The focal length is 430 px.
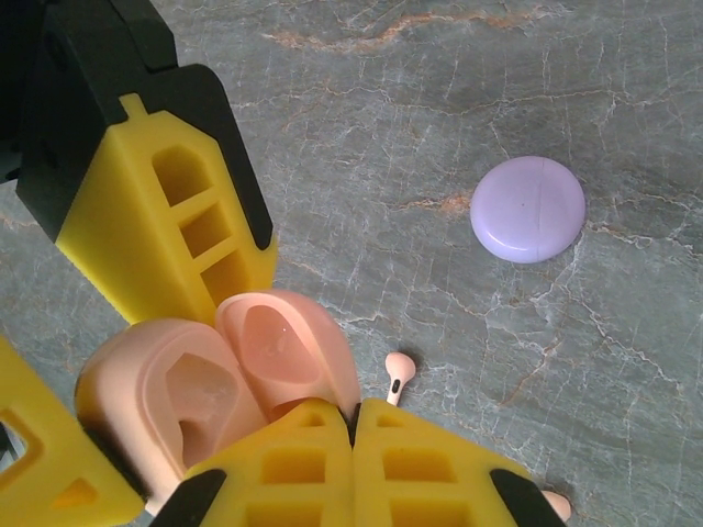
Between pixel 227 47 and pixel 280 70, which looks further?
pixel 227 47

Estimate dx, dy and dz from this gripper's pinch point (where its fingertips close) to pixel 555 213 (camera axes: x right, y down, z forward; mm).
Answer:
(86, -55, 91)

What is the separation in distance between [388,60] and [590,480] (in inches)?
9.36

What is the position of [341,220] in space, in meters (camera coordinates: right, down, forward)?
(-0.009, -0.023, 0.252)

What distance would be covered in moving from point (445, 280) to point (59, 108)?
0.599 ft

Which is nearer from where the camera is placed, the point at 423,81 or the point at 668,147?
the point at 668,147

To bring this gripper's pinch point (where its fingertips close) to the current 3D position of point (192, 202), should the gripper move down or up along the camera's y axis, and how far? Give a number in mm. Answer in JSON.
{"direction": "up", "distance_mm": 46}

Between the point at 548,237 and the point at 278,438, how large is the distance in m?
0.154

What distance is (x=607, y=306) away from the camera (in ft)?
0.623

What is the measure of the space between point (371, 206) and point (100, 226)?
176 mm

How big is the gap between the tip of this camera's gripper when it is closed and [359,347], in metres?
0.146

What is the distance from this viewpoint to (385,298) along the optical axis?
23.5cm

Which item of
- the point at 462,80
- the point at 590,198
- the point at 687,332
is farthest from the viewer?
the point at 462,80

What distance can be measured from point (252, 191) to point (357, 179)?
16.3cm

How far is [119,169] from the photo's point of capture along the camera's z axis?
0.072 meters

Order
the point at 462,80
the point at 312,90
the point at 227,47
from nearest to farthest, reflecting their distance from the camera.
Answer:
the point at 462,80 < the point at 312,90 < the point at 227,47

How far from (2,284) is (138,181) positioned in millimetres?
440

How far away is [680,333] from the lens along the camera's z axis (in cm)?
17.8

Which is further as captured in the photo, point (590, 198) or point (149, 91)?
point (590, 198)

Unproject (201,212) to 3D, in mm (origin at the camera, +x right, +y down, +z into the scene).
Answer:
(-30, -9, 83)

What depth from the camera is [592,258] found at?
0.639 feet

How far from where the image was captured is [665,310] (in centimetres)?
18.1

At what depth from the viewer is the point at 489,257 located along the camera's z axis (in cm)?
21.4

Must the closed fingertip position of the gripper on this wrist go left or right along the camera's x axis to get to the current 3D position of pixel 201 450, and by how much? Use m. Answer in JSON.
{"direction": "left", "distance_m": 0.028}

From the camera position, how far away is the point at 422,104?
0.239 metres

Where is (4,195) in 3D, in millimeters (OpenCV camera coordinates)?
(-341, -62, 413)

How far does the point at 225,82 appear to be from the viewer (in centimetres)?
30.5
